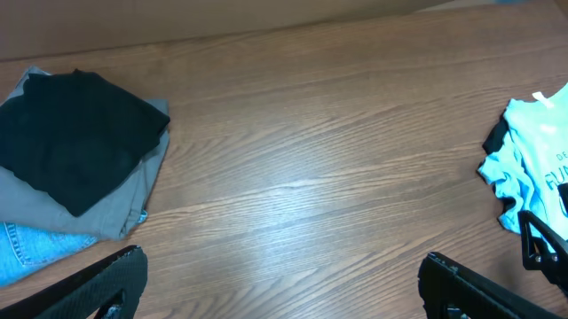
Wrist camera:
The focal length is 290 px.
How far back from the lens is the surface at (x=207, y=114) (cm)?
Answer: 59.0 centimeters
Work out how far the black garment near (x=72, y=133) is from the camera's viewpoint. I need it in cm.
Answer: 42.0 centimeters
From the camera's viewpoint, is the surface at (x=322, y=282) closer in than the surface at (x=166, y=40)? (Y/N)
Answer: Y
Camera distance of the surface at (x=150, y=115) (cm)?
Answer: 49.6 centimeters
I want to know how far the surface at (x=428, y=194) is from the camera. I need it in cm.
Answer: 58.7 centimeters
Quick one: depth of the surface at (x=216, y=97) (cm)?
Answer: 60.6 centimeters
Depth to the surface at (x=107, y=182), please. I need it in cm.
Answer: 43.2 centimeters
